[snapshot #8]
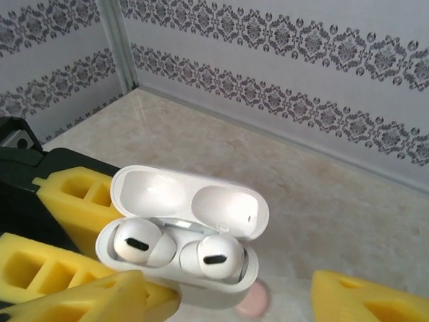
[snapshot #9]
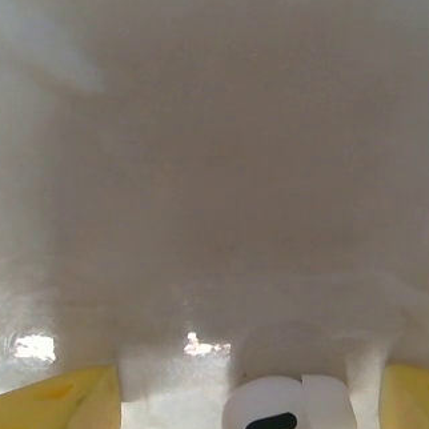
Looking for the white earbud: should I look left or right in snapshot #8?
left
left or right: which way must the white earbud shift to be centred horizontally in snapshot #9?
left
